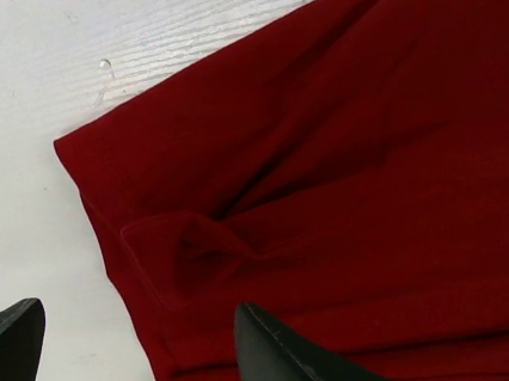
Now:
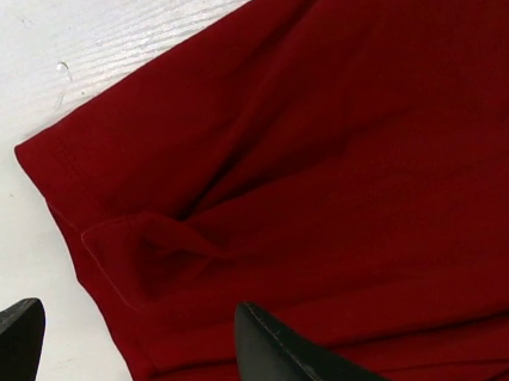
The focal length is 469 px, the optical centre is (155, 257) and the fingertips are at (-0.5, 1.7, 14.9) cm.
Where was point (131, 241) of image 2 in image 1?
[171, 239]
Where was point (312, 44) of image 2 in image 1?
[359, 53]
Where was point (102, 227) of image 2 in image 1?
[140, 224]
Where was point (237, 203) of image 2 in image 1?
[274, 206]
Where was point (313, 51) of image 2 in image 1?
[360, 60]
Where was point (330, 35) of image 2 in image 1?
[378, 44]
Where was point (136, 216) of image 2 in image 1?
[175, 215]
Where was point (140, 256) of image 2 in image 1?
[177, 254]
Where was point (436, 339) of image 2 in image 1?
[462, 350]
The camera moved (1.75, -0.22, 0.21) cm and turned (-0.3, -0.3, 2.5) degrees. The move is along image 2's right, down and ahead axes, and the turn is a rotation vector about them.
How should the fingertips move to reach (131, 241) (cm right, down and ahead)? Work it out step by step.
In image 1: (171, 239)
Lens distortion: small
Without the rotation = (171, 239) rotated by (0.3, 0.3, -2.5) degrees = (173, 236)
Parallax in x = 173 - 131 = 42 px
Pixels from centre = 173 - 155 = 18 px
Depth = (focal length * move right - pixels from centre * move ahead) / parallax = (469 * 1.75 - 18 * 0.21) / 42 = (820.75 - 3.78) / 42 = 816.97 / 42 = 19.5 cm
Right of the camera = (x - centre x) * depth / focal length = (131 - 155) * 19.5 / 469 = -1.0 cm
Down from the camera = (y - centre y) * depth / focal length = (241 - 257) * 19.5 / 469 = -0.7 cm
Offset = (right, down, depth) - fingertips = (-1.0, -0.7, 19.5) - (-0.5, 1.7, 14.9) = (-0.5, -2.4, 4.6) cm
Between the fingers? no
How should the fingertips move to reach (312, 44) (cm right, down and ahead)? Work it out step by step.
In image 1: (359, 53)
Lens distortion: small
Without the rotation = (359, 53) rotated by (0.3, 0.3, -2.5) degrees = (353, 41)
Parallax in x = 353 - 312 = 41 px
Pixels from centre = 353 - 155 = 198 px
Depth = (focal length * move right - pixels from centre * move ahead) / parallax = (469 * 1.75 - 198 * 0.21) / 41 = (820.75 - 41.58) / 41 = 779.17 / 41 = 19.0 cm
Right of the camera = (x - centre x) * depth / focal length = (312 - 155) * 19.0 / 469 = 6.4 cm
Down from the camera = (y - centre y) * depth / focal length = (44 - 257) * 19.0 / 469 = -8.6 cm
Offset = (right, down, depth) - fingertips = (6.4, -8.6, 19.0) - (-0.5, 1.7, 14.9) = (6.9, -10.3, 4.1) cm
Between the fingers? no
